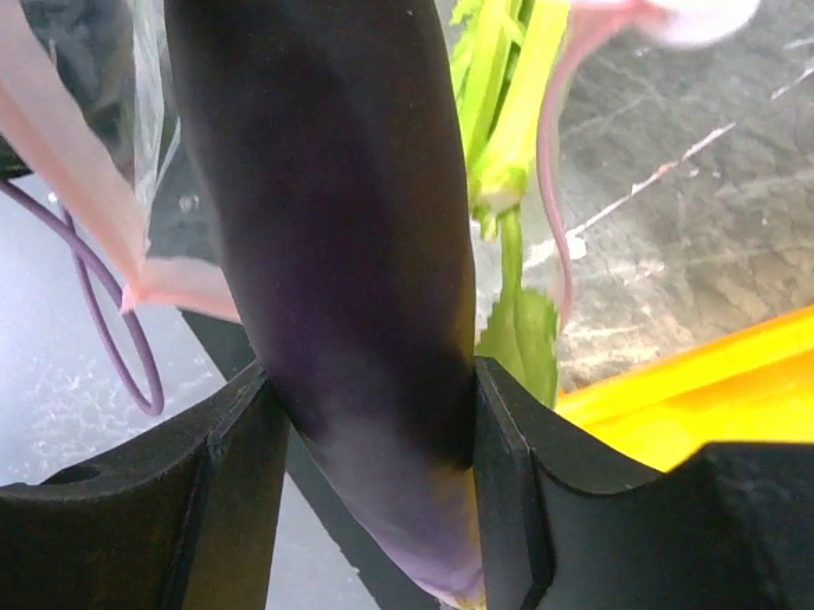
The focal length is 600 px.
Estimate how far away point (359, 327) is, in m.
0.098
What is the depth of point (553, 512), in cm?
6.4
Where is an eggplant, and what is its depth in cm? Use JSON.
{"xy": [306, 36], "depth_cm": 7.2}
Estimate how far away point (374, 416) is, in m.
0.112
